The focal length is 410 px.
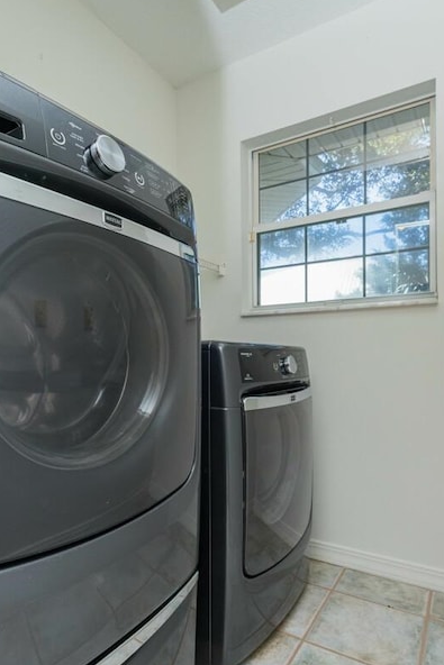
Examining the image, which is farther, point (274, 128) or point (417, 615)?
point (274, 128)

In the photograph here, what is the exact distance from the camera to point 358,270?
6.19ft

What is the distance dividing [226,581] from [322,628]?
553 mm

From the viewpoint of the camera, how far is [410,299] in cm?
171

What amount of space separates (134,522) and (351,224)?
167 cm

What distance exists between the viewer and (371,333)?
5.73 ft

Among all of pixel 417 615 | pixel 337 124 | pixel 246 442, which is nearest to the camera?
pixel 246 442

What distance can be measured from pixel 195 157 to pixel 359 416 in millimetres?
1595

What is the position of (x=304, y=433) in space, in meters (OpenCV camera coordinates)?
(0.29, 0.36, 1.40)

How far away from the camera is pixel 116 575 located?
25.1 inches

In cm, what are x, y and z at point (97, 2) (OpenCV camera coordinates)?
(-53, -139, 182)

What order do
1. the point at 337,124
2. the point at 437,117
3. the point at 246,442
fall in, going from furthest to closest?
the point at 337,124 → the point at 437,117 → the point at 246,442

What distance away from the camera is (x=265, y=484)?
116 centimetres

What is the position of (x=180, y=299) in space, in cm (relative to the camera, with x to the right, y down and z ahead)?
(-9, -6, 84)

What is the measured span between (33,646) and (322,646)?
107cm

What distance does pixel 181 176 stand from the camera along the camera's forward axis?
7.66ft

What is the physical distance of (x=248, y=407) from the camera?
3.62 ft

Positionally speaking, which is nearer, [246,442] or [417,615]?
[246,442]

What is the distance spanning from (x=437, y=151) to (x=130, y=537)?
1.78 m

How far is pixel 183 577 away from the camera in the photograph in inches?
32.3

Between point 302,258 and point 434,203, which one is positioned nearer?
point 434,203

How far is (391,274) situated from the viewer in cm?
181

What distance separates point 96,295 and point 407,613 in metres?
1.55
